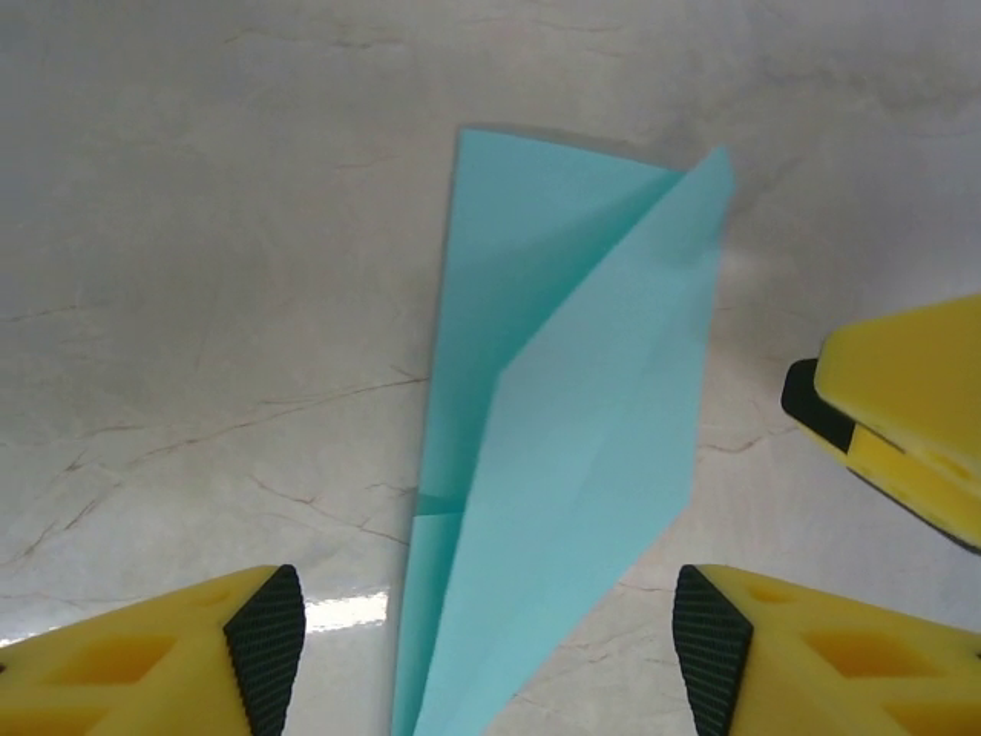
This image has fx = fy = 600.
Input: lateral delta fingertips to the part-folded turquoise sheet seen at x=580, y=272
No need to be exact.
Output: 0.03 m to the right
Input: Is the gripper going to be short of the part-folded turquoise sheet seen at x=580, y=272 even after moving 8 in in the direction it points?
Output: no
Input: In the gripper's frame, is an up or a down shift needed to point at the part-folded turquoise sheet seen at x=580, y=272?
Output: up
